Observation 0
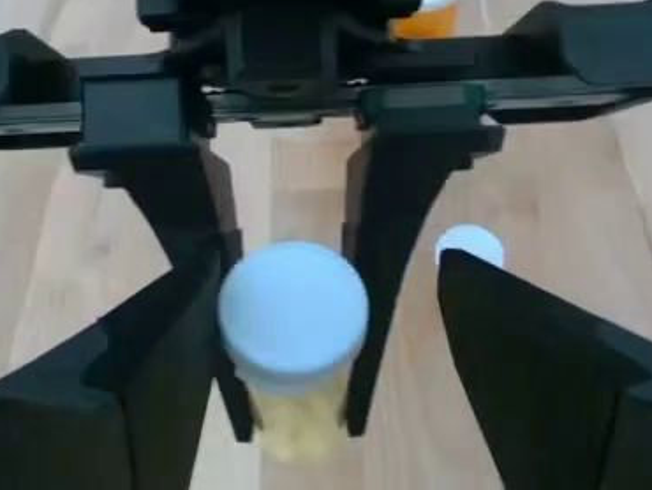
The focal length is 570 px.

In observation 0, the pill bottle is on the right.
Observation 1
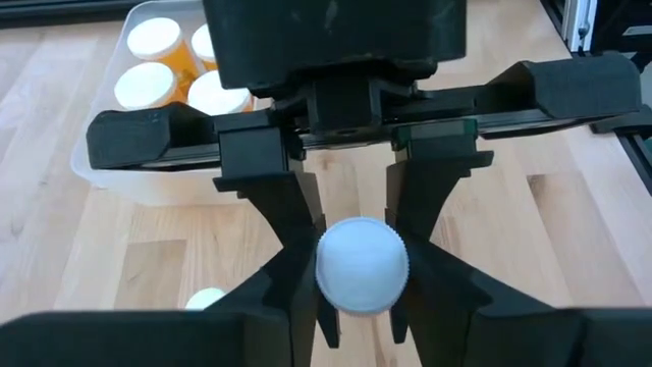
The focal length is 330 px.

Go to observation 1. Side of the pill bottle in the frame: left.
